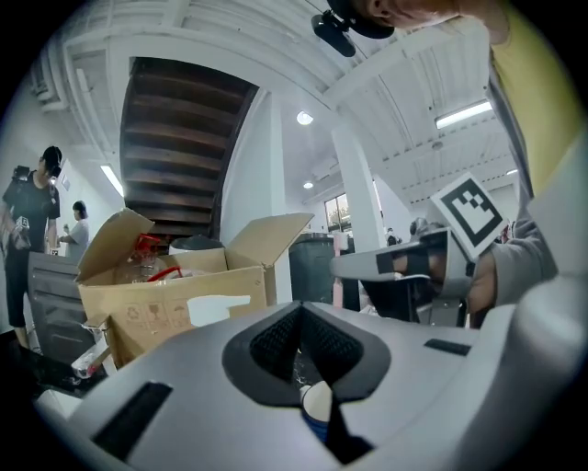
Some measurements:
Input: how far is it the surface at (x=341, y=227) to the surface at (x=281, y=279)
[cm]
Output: 631.0
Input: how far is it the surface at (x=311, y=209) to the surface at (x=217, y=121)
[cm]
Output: 643.1
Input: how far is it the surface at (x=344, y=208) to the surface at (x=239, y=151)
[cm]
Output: 586.1
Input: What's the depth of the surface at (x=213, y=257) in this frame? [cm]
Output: 74.4
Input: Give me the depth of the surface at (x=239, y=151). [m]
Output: 1.527
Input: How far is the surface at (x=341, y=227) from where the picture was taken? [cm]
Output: 652.7
